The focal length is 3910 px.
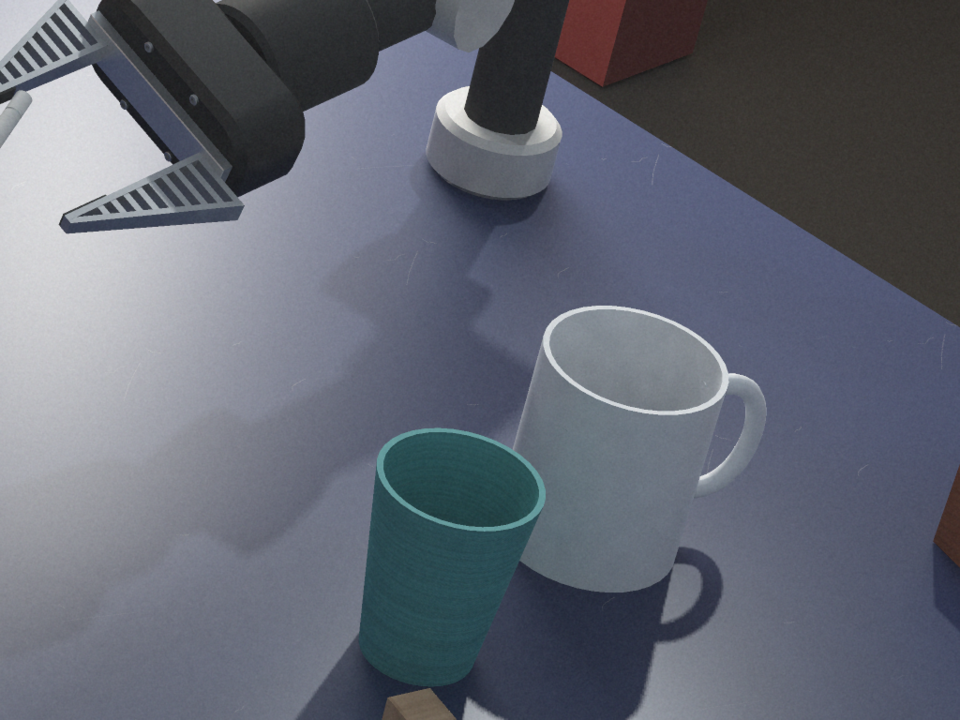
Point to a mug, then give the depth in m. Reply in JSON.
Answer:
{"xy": [622, 452], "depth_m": 1.791}

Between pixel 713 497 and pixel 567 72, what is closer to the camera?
pixel 713 497

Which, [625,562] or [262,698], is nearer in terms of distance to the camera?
[262,698]

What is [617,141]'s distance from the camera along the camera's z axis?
220.2 centimetres

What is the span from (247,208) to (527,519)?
0.41 meters

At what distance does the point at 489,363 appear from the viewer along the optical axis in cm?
197.9

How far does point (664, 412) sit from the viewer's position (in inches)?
70.23

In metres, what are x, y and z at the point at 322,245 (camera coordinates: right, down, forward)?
(-0.082, -0.060, 2.039)

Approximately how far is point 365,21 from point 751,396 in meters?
0.25

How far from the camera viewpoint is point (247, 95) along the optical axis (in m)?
1.78

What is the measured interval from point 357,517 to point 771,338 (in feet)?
1.03

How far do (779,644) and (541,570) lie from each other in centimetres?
11.7

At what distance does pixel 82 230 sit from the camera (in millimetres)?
1742

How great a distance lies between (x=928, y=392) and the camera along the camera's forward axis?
2.05 meters

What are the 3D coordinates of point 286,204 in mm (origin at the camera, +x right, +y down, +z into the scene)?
(-102, -82, 2065)

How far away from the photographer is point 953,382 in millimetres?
2063

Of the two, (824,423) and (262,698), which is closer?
(262,698)

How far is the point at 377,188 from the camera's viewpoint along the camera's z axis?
2100 mm
